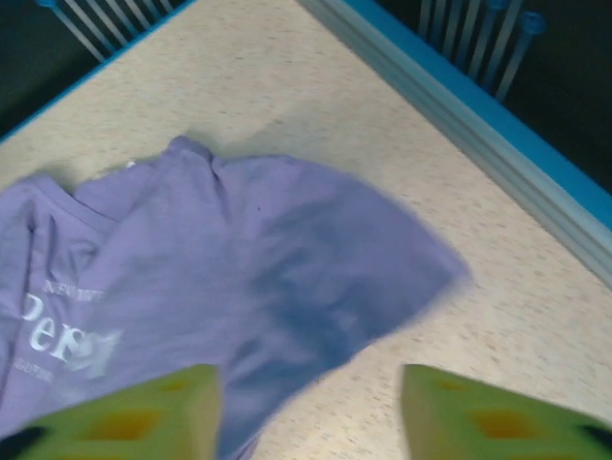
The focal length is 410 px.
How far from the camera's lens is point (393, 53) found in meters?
0.433

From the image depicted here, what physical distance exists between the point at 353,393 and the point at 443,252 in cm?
14.1

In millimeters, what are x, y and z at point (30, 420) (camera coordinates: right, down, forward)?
(-263, 181, 377)

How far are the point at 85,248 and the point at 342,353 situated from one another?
29.2cm

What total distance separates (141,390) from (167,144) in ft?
1.354

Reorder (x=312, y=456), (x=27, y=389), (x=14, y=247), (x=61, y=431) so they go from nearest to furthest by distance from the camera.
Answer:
(x=61, y=431), (x=312, y=456), (x=27, y=389), (x=14, y=247)

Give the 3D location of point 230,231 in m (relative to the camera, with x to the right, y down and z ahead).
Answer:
(-0.074, 0.001, 0.398)

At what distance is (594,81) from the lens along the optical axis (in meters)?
0.288

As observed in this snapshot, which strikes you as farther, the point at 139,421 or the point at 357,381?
the point at 357,381

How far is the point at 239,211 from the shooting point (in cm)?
39.9

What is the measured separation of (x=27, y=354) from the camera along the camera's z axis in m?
0.399

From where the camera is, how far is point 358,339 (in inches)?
13.46

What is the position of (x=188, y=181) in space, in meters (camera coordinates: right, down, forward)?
(-0.122, -0.050, 0.420)

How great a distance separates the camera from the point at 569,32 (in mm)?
281

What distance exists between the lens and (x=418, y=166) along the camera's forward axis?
0.383 m

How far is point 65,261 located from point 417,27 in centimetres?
44.6

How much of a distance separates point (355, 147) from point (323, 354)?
0.655ft

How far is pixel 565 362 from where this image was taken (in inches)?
12.14

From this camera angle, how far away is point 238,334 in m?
0.362

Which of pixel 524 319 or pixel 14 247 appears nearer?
pixel 524 319

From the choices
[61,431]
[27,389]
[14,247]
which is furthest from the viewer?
[14,247]

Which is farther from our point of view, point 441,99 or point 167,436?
point 441,99

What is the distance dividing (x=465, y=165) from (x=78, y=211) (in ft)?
1.326
